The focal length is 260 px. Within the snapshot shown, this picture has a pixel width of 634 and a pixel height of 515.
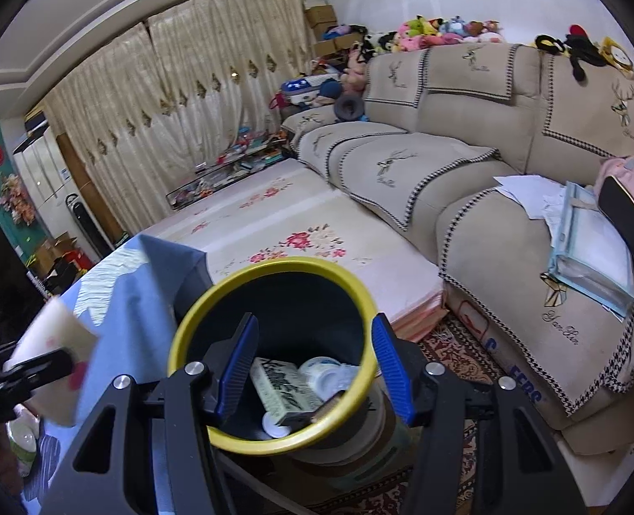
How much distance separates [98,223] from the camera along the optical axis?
1836 millimetres

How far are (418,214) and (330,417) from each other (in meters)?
0.74

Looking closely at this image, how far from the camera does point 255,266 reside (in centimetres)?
32.2

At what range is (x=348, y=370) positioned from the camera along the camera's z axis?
0.35 m

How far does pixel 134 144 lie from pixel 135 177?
1.191 feet

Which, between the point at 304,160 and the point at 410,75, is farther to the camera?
the point at 304,160

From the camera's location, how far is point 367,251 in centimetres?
101.0

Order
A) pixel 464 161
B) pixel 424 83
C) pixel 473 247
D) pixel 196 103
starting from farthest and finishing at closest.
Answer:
pixel 196 103, pixel 424 83, pixel 464 161, pixel 473 247

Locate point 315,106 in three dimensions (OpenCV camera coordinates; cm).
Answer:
(-1.3, -123.2, 183.1)

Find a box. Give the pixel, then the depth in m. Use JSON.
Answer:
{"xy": [284, 391], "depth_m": 0.303}

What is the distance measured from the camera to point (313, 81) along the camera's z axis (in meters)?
1.77

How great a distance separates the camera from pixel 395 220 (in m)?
0.90

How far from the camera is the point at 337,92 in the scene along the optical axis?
1777 mm

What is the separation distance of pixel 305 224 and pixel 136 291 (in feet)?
3.45

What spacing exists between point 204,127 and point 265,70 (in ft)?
2.86

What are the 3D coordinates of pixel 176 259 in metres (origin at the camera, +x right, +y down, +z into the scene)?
(-0.267, 0.003, 0.438)

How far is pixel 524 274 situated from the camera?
1.448 feet

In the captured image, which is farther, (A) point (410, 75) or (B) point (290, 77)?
(B) point (290, 77)
